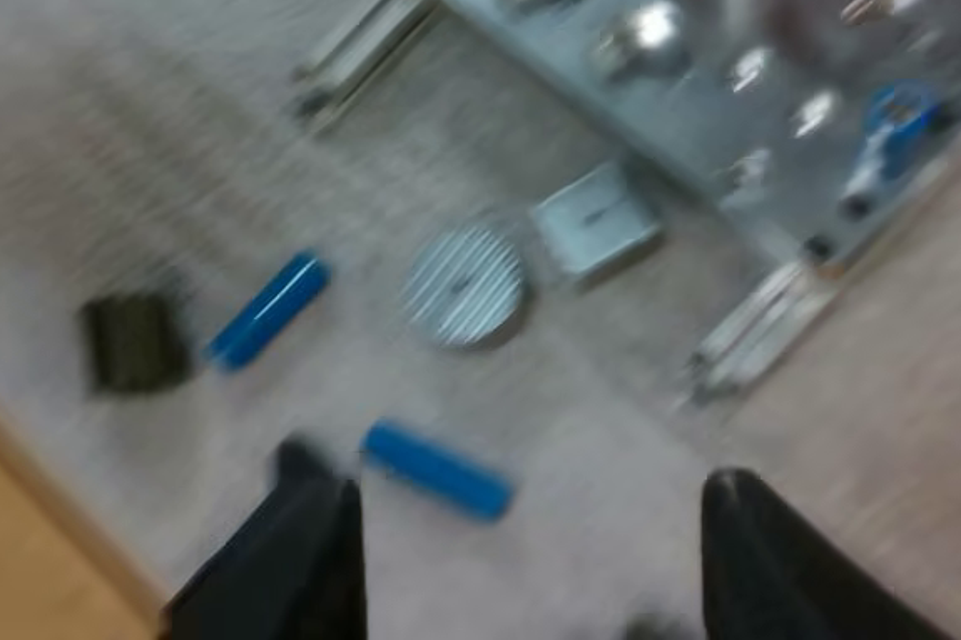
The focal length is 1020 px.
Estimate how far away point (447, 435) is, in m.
0.436
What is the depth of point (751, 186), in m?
0.377
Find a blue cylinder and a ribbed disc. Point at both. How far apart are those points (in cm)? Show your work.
Blue cylinder: at (296, 284), depth ≈ 45.4 cm
Ribbed disc: at (463, 293), depth ≈ 42.2 cm
Difference across the image ≈ 7.5 cm
Depth difference = 45.4 − 42.2 = 3.2 cm
Straight-line distance = √(difference across the image² + depth difference²) = √(7.5² + 3.2²) = 8.2 cm
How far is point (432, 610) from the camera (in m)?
0.418
